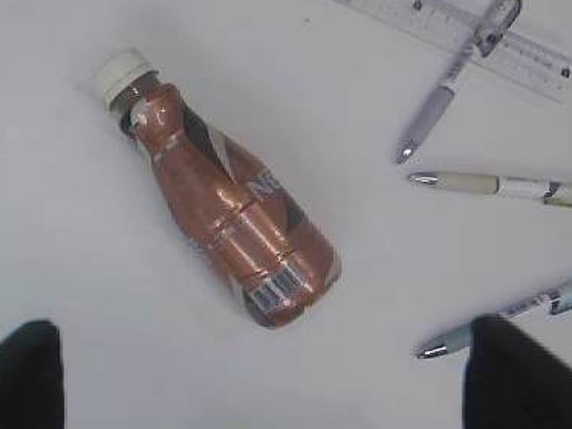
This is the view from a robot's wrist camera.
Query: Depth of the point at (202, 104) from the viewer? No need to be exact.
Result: 43 cm from the camera.
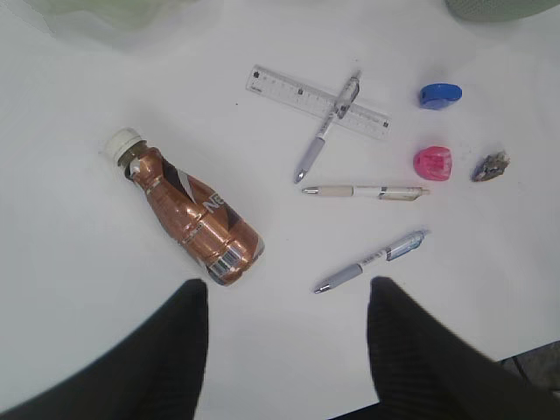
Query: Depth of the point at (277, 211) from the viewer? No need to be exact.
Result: 44 cm from the camera.
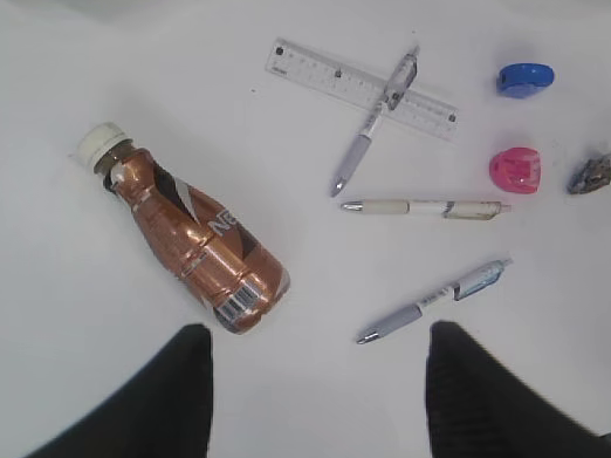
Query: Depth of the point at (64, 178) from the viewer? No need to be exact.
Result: 41 cm from the camera.
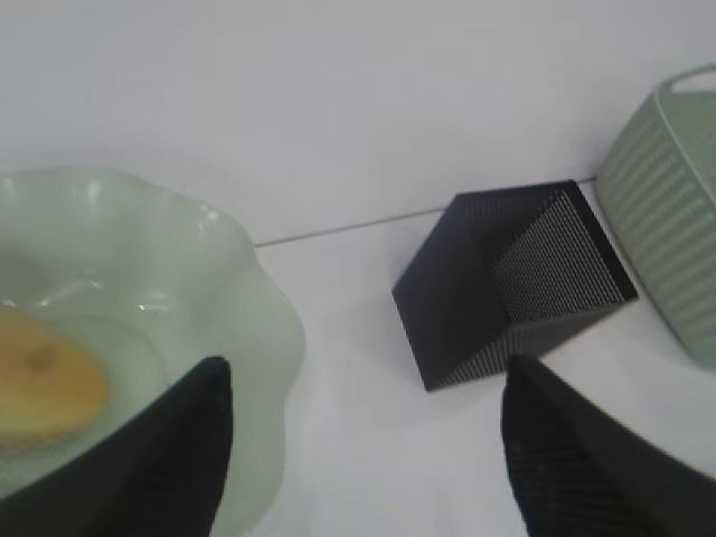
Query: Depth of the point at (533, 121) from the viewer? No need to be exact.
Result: 46 cm from the camera.
